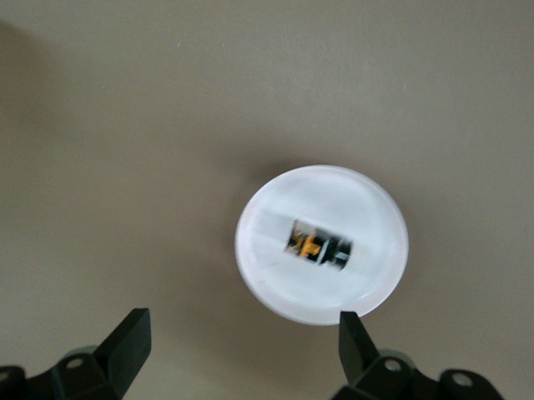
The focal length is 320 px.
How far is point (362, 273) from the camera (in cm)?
35.9
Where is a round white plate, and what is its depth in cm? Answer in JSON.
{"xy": [336, 202], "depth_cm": 34.7}
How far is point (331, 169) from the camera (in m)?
0.337
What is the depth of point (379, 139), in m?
0.336
